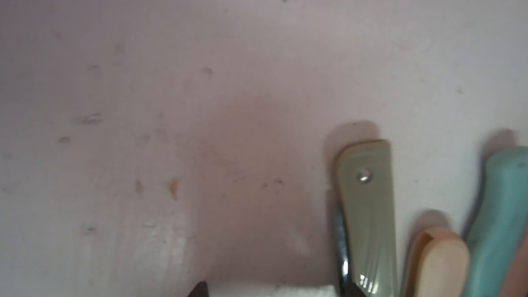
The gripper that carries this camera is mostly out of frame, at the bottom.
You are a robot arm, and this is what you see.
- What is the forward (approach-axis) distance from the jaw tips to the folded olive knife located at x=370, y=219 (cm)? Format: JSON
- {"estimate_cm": 0.8}
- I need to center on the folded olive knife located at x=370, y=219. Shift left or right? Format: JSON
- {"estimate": "right"}
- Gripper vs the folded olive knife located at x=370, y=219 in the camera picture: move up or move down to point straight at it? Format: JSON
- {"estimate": "up"}
